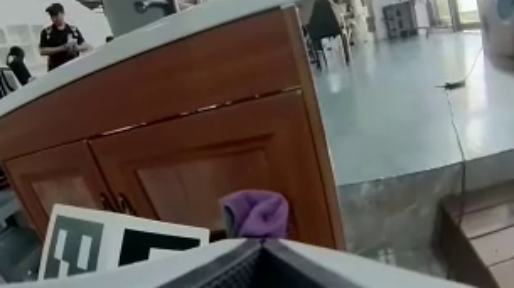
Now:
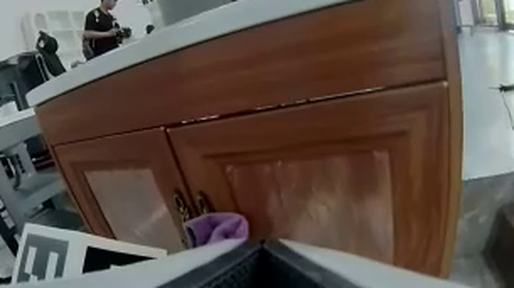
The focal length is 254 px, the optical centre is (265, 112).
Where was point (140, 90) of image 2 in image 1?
[67, 108]
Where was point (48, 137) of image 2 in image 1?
out of view
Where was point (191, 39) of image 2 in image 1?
[100, 66]
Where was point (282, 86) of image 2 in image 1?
[169, 102]
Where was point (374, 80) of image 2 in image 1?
[239, 92]
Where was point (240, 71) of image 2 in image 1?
[137, 91]
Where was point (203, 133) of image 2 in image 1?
[116, 144]
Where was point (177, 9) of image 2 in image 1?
[123, 23]
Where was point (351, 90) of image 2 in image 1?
[221, 102]
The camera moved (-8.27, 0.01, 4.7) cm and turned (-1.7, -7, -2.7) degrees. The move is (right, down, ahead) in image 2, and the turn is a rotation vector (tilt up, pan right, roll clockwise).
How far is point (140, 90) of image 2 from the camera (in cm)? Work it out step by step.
Match in image 1: (67, 108)
Lens distortion: too large to triangulate
Depth by eye ≈ 26.7 cm
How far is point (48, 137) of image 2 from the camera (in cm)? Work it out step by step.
Match in image 1: out of view, so can't triangulate
Depth by eye ≈ 35.8 cm
